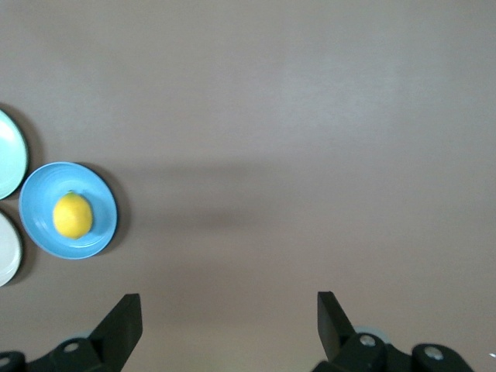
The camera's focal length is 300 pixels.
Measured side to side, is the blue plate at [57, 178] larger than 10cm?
yes
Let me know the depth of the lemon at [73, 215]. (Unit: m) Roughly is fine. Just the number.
0.55
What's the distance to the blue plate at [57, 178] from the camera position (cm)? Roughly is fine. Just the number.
59
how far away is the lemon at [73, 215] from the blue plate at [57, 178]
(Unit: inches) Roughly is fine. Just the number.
4
